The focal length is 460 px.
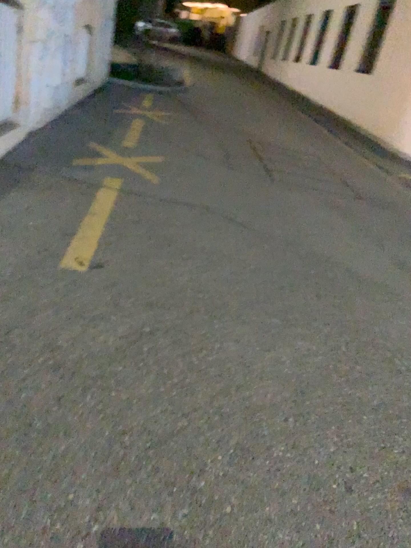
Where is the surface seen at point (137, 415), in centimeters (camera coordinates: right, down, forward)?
(-26, 57, 176)

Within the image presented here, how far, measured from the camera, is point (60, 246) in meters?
2.80

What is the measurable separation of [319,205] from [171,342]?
3.22 meters

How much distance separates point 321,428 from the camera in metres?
1.94

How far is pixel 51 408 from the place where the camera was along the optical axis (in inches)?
66.5

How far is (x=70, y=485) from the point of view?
1.44 meters

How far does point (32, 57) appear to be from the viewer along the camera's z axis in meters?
4.09

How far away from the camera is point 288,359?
2.32 metres

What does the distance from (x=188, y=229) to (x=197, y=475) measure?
7.21 feet

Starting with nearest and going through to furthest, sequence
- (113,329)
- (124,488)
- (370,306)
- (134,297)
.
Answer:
(124,488)
(113,329)
(134,297)
(370,306)

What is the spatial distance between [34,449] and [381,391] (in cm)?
160

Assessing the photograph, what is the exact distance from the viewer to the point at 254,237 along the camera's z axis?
370 cm

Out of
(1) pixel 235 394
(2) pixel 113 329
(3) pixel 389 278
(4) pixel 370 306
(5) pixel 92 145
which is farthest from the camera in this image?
(5) pixel 92 145

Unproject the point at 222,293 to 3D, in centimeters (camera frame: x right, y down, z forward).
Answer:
(11, 15, 275)

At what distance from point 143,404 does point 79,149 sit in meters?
3.48

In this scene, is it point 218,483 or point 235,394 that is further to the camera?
point 235,394

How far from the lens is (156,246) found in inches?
123

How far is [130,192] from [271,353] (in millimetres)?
2165

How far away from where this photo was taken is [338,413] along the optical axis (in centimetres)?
205

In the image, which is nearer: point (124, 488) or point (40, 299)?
point (124, 488)

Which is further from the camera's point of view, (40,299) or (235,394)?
(40,299)

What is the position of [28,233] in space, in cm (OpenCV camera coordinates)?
(-109, -21, 284)

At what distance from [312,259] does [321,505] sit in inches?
87.9
